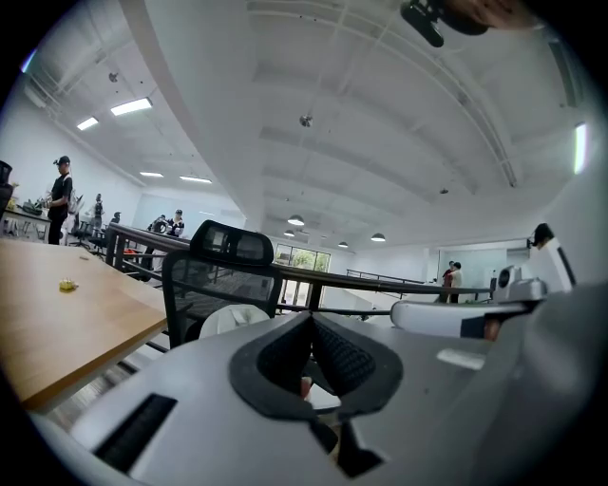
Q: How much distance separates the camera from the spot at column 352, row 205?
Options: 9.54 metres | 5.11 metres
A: 5.11 metres
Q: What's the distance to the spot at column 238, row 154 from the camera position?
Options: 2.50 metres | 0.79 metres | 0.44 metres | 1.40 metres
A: 2.50 metres
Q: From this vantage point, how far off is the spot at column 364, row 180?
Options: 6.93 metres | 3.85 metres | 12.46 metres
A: 3.85 metres
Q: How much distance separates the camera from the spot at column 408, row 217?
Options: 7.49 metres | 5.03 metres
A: 5.03 metres
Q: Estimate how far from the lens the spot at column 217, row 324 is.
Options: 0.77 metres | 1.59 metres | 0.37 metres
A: 0.37 metres
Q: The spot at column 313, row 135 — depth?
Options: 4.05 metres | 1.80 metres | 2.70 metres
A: 2.70 metres
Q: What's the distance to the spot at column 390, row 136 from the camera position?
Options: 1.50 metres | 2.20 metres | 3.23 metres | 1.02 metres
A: 2.20 metres
